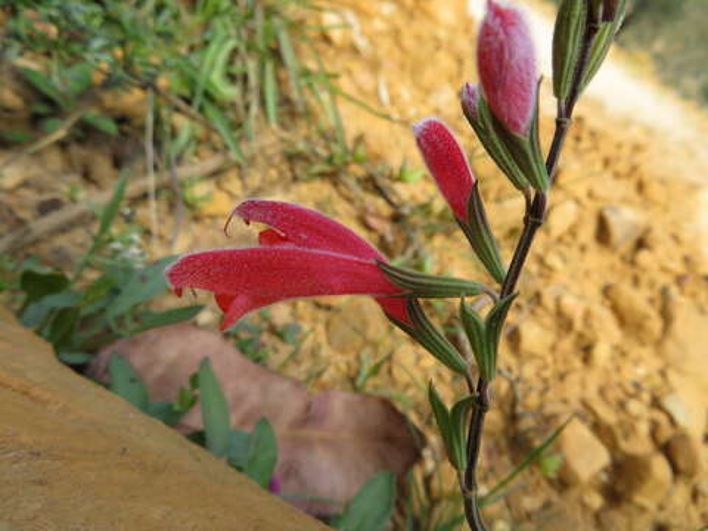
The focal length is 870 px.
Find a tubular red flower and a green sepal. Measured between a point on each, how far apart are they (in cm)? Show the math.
Tubular red flower: at (289, 264), depth ≈ 11.7 cm
Green sepal: at (431, 283), depth ≈ 11.5 cm
Offset across the image ≈ 1.9 cm
Depth offset = 11.7 - 11.5 = 0.2 cm
Total distance = √(offset across the image² + depth offset²) = √(1.9² + 0.2²) = 1.9 cm
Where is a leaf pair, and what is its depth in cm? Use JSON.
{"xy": [452, 427], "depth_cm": 12.2}
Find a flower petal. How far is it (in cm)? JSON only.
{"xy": [306, 227], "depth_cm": 12.2}
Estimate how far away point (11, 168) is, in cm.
24.8
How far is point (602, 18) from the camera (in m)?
0.104
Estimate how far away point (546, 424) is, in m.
0.236
